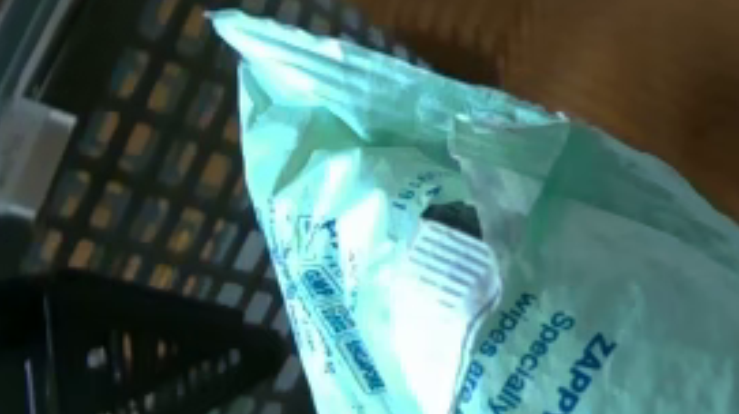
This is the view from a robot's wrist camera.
how far is point 4,28 from the crinkled pale mint-green plastic pouch @ 587,404 in real life
A. 27 inches B. 45 inches

A. 27 inches

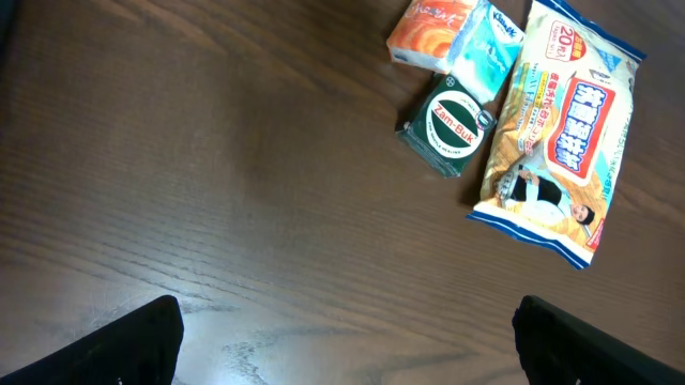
how far is the flat yellow-orange wipes packet @ 562,119 from the soft tissue pack @ 484,48 in real life
A. 4 inches B. 6 inches

A. 4 inches

